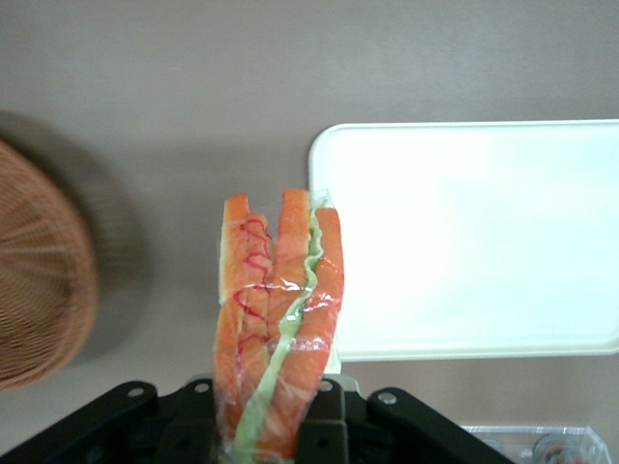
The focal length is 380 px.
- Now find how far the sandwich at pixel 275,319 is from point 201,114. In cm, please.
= 29.4
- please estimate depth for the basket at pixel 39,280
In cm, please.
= 39.7
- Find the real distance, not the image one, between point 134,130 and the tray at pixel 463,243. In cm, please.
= 35.1
